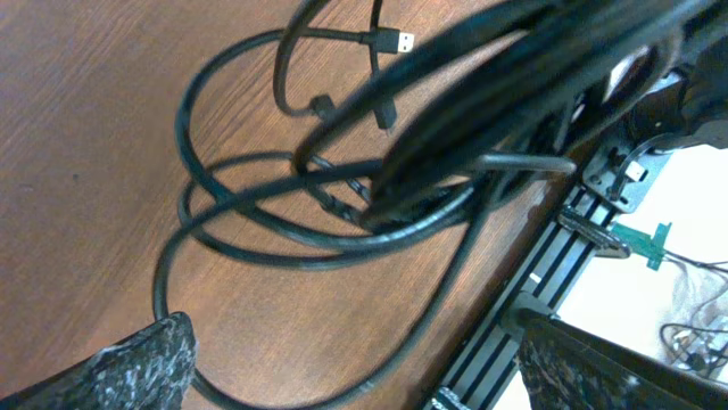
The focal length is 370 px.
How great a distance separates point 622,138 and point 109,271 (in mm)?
560

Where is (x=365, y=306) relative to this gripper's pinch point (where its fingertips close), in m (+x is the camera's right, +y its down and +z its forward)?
(0.002, 0.074, 0.300)

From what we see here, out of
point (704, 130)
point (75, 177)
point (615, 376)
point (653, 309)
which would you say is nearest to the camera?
point (615, 376)

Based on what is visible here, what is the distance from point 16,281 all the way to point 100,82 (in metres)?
0.225

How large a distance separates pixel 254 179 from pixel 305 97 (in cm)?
10.6

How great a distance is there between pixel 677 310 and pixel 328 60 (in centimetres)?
141.1

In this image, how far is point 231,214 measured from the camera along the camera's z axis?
0.392 metres

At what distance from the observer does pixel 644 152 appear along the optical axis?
389 millimetres

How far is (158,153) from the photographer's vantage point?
1.292ft

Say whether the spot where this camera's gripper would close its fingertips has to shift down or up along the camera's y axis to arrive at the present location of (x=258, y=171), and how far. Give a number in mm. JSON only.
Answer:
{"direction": "up", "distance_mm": 71}

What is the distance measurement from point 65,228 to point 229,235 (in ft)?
0.560

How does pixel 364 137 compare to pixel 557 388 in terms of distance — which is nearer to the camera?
pixel 557 388

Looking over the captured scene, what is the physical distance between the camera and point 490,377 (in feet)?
1.247

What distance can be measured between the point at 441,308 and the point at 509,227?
0.116m

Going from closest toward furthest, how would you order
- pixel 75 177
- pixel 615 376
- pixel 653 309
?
pixel 615 376, pixel 75 177, pixel 653 309

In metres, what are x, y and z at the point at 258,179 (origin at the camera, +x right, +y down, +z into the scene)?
(-0.114, -0.028, 0.398)

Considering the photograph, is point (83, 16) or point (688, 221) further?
point (688, 221)

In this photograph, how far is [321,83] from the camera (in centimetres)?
40.8

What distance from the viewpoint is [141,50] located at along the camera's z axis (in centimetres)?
40.0

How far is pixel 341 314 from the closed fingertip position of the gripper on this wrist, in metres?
0.310

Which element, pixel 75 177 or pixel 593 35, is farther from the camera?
pixel 75 177

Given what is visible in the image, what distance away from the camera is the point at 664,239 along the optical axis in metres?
1.218

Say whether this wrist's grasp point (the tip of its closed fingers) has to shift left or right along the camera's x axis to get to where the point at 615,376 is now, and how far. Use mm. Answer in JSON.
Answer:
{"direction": "right", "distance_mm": 46}

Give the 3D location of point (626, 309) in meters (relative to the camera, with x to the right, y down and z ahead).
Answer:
(0.835, 0.331, 1.169)

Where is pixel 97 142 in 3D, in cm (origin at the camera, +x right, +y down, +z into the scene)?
(-28.6, -6.7, 39.1)

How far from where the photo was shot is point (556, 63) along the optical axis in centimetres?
7.3

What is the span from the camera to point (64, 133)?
0.390 meters
